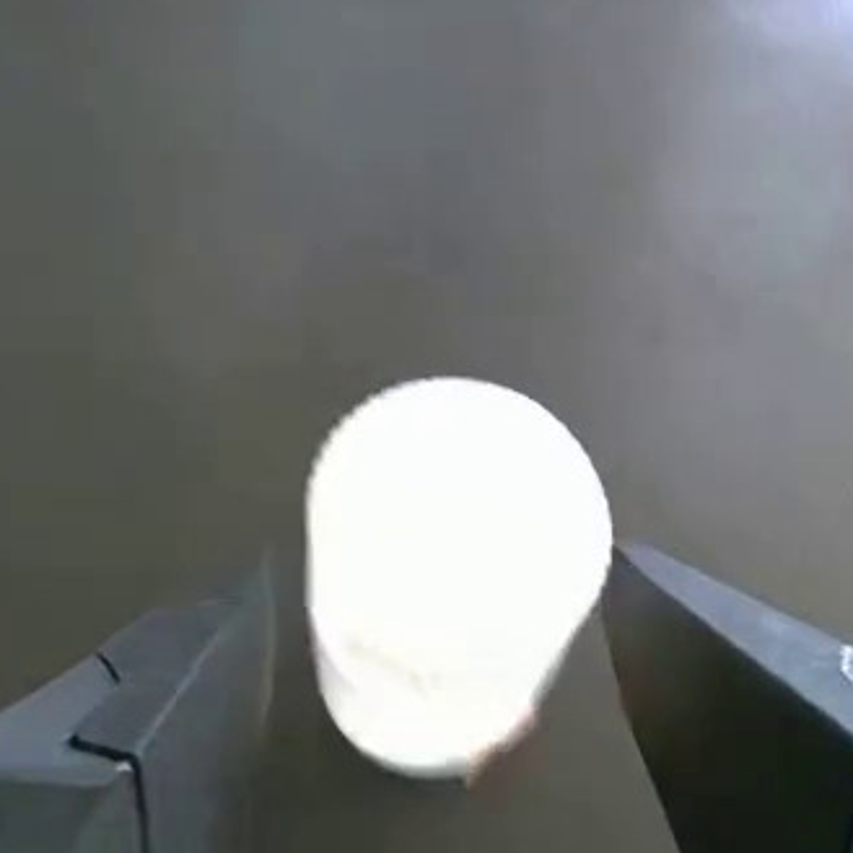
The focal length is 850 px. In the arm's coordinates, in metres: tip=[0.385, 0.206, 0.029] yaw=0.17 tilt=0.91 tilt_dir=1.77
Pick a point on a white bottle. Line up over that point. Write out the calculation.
White bottle: at (457, 569)
Spot straight below the gripper: (459, 590)
Offset right in the picture ≈ -0.001 m
Offset up in the picture ≈ -0.007 m, after correcting for the viewing angle (in raw pixels, the point is above the landing spot)
Picture right, in the arm's axes = (cos(yaw), sin(yaw)) = (cos(0.17), sin(0.17)) = (0.986, 0.169)
Picture up, in the arm's axes = (-sin(yaw), cos(yaw)) = (-0.169, 0.986)
Move = offset right × picture right + offset up × picture up = -0.001 × (0.986, 0.169) + (-0.007) × (-0.169, 0.986) = (0.000, -0.007) m
Goal = tip + move = (0.385, 0.206) + (0.000, -0.007) = (0.385, 0.199) m
Length of the move = √(0.000² + (-0.007)²) = 0.007 m
Lined up before moving (within 0.02 m)? 0.007 < 0.02, so yes
